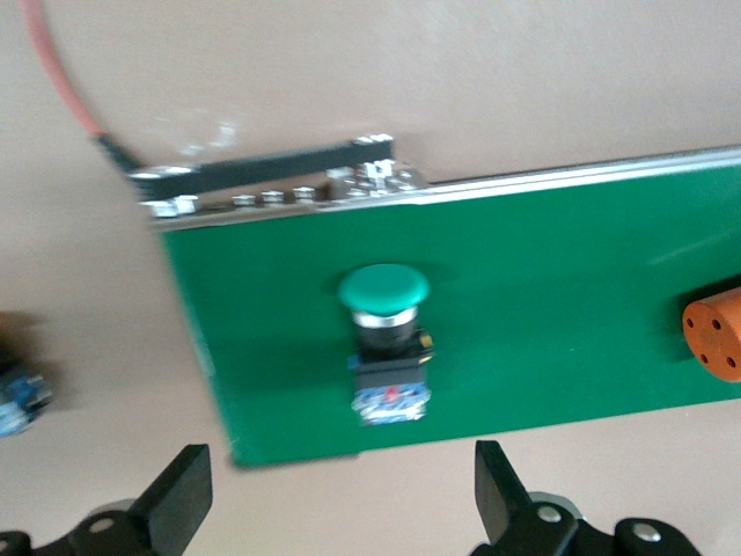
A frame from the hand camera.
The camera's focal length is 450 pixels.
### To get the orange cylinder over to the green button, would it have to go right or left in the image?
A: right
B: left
B

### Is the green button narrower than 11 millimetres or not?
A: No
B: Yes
A

